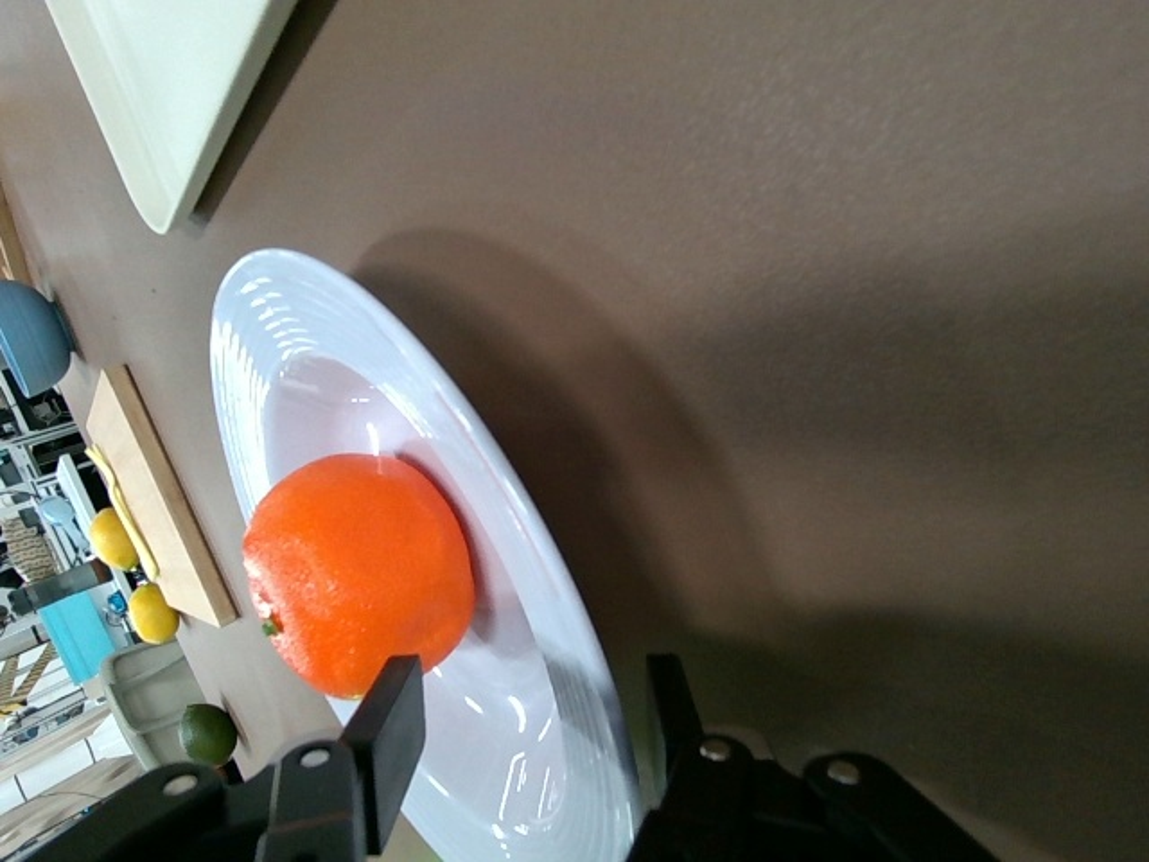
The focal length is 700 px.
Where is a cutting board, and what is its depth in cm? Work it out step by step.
Position in the image: (121, 430)
Edges: (99, 381), (207, 620)
Size in the image = √((207 - 99)² + (620 - 381)²) = 262 px
Actual size ≈ 23.4 cm
Depth = focal length × actual size / size in the image = 700 × 23.4 / 262 = 62.5 cm
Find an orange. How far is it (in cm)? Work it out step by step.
Position in the image: (356, 561)
Edges: (258, 609), (462, 530)
Size in the image = √((462 - 258)² + (609 - 530)²) = 219 px
Actual size ≈ 6.3 cm
Depth = focal length × actual size / size in the image = 700 × 6.3 / 219 = 20.1 cm
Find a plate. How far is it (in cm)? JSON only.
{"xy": [525, 776], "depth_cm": 21.0}
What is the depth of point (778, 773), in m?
0.12
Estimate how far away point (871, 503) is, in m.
0.12
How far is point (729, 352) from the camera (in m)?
0.13
